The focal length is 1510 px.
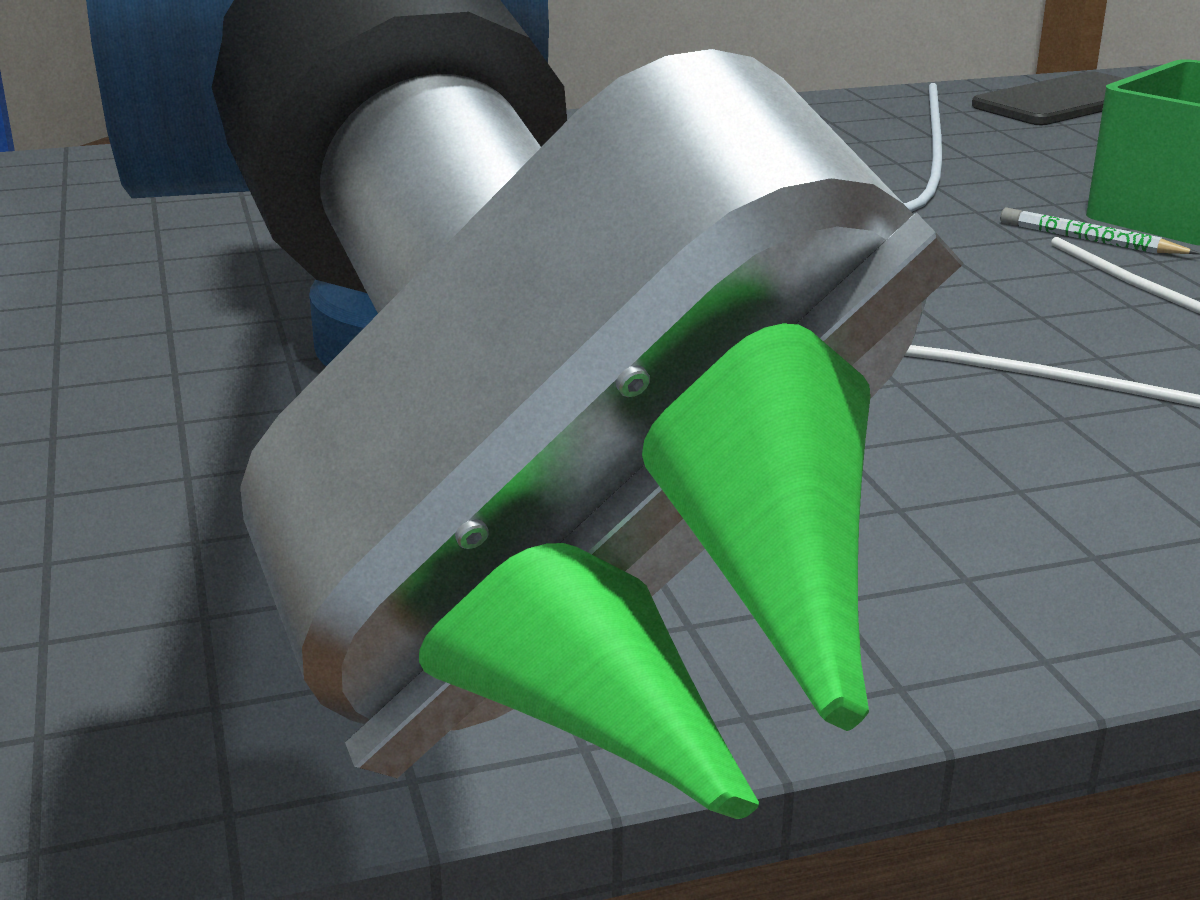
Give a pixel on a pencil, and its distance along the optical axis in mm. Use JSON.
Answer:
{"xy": [1091, 232], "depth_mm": 860}

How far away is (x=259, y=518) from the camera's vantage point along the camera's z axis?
0.253 metres

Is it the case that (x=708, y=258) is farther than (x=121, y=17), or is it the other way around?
(x=121, y=17)

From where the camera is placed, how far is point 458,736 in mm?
462

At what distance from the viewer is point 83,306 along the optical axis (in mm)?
773

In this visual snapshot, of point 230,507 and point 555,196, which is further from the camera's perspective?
point 230,507

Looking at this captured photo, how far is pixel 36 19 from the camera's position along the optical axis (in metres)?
3.955

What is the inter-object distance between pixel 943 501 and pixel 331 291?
0.963ft

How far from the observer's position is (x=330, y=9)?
285mm

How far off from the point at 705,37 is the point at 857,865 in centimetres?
271.1

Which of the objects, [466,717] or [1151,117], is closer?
[466,717]

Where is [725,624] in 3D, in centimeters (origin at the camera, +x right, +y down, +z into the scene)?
(4.3, 6.0, 51.7)

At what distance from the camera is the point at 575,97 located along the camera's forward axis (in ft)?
13.671

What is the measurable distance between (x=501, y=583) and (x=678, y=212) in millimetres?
61

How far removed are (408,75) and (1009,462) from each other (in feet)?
1.314

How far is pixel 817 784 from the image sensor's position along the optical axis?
44.5 cm

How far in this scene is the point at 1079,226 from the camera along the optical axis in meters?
0.863

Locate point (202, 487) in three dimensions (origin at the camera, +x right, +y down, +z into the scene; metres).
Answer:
(-0.158, 0.015, 0.602)
